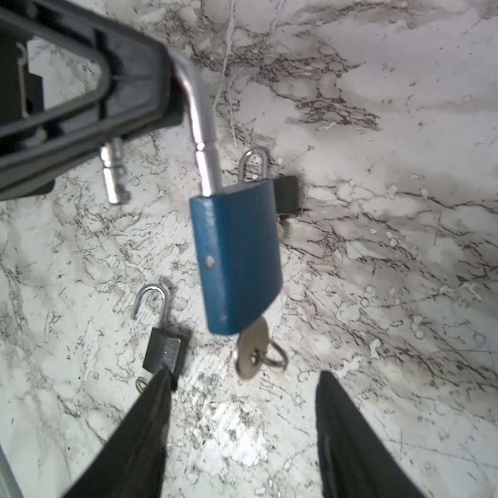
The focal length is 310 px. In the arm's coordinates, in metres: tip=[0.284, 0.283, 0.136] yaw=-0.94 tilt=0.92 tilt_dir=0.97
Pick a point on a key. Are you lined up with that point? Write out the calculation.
Key: pixel (252, 351)
Where the gripper would land, going straight down: (242, 389)
Gap right in the image ~ 0.006 m
Gap up in the image ~ 0.009 m
Image right, in the arm's axes = (cos(yaw), sin(yaw)) = (cos(-0.94), sin(-0.94)) = (0.590, -0.808)
Image up, in the arm's axes = (-sin(yaw), cos(yaw)) = (0.808, 0.590)
Move = gap right * image right + gap up * image up = 0.006 * (0.590, -0.808) + 0.009 * (0.808, 0.590) = (0.011, 0.000) m
New position = tip + move = (0.284, 0.283) + (0.011, 0.000) = (0.295, 0.283) m
Distance to move = sqrt(0.011**2 + 0.000**2) = 0.011 m
Lined up (within 0.02 m)? 0.011 < 0.02, so yes
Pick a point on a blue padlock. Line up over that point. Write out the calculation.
Blue padlock: pixel (237, 257)
Where the gripper would land, going straight down: (242, 389)
Gap right in the image ~ 0.010 m
Gap up in the image ~ 0.031 m
Image right, in the arm's axes = (cos(yaw), sin(yaw)) = (cos(-0.94), sin(-0.94)) = (0.590, -0.808)
Image up, in the arm's axes = (-sin(yaw), cos(yaw)) = (0.808, 0.590)
Move = gap right * image right + gap up * image up = 0.010 * (0.590, -0.808) + 0.031 * (0.808, 0.590) = (0.031, 0.010) m
New position = tip + move = (0.284, 0.283) + (0.031, 0.010) = (0.315, 0.293) m
Distance to move = sqrt(0.031**2 + 0.010**2) = 0.033 m
Lined up already (within 0.02 m)? 0.033 >= 0.02, so no
